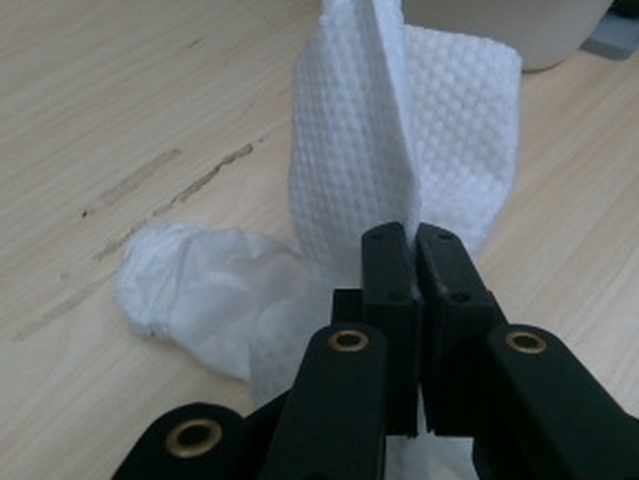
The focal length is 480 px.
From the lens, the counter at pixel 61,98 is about 27 cm away.
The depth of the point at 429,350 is 8 cm.
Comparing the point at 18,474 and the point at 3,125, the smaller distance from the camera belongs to the point at 18,474.
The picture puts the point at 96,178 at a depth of 25 cm.
